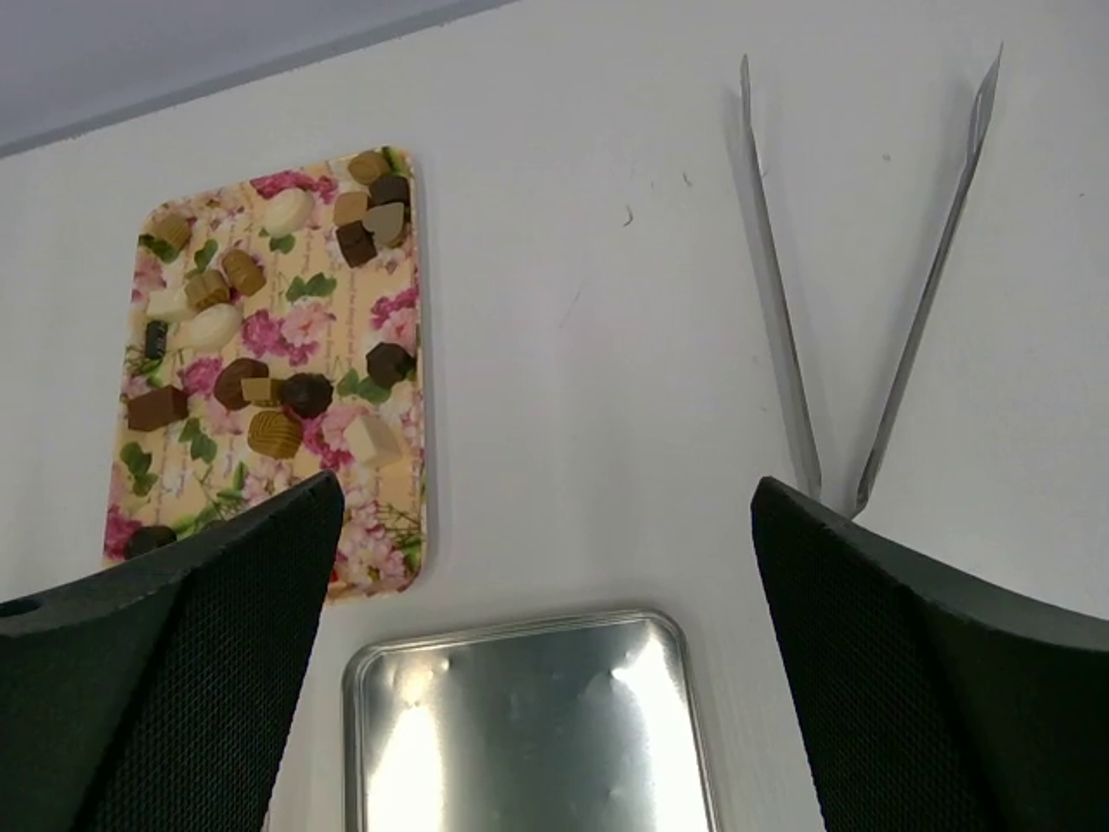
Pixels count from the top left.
With the gripper at the image centre, which of its sides is less likely to bump the flowered tray at pixel column 186, row 475, left or right?
A. left
B. right
B
If the right half of the photo were blacked out, could you still see the chocolate at pixel column 305, row 394?
A. yes
B. no
A
